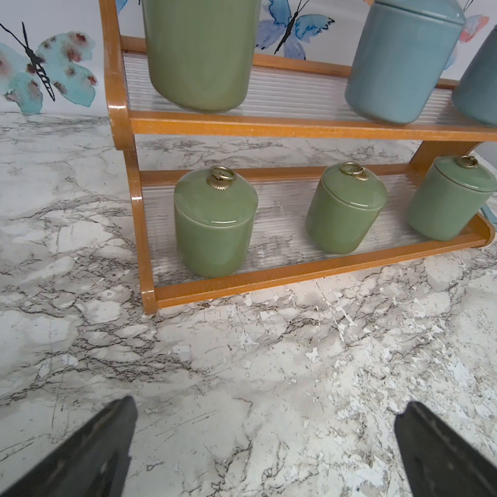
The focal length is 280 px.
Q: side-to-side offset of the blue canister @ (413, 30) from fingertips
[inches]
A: 4.3 in right
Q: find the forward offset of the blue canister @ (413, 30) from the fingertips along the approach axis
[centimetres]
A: 19.0 cm
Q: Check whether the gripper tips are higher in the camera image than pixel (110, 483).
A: yes
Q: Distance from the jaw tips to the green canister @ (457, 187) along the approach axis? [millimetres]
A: 277 mm
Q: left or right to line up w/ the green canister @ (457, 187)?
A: right
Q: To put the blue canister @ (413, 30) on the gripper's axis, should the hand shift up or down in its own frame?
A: up
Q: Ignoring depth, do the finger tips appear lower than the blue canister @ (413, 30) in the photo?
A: yes
